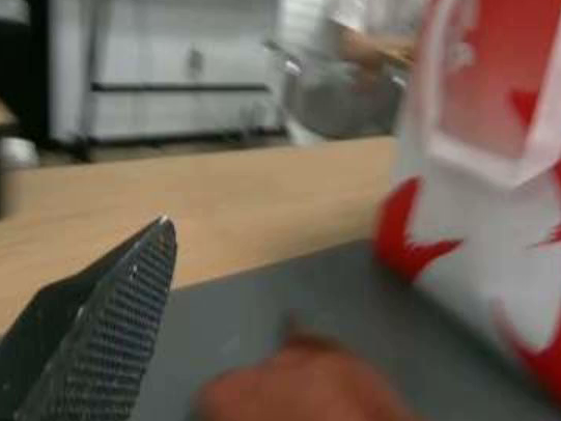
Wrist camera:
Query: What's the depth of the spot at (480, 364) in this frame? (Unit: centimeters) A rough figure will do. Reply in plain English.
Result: From where the picture was taken, the spot at (480, 364) is about 47 cm away.
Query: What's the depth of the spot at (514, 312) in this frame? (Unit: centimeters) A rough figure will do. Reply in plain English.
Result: From where the picture was taken, the spot at (514, 312) is about 47 cm away.
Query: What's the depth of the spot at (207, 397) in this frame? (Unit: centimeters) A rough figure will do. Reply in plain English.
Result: From where the picture was taken, the spot at (207, 397) is about 38 cm away.
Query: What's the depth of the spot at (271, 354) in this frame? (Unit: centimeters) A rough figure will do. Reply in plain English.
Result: From where the picture was taken, the spot at (271, 354) is about 43 cm away.
